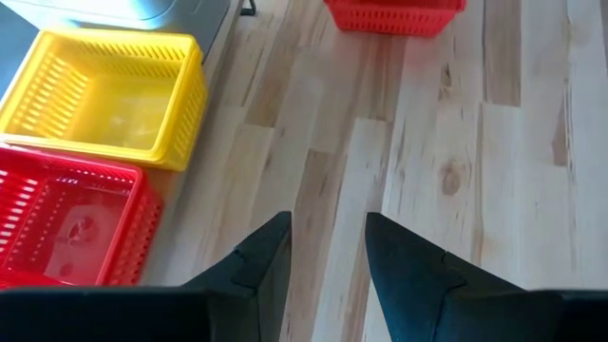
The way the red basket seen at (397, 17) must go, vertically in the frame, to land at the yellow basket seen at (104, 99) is down.
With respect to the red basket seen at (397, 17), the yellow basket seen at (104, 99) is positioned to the left in the frame.
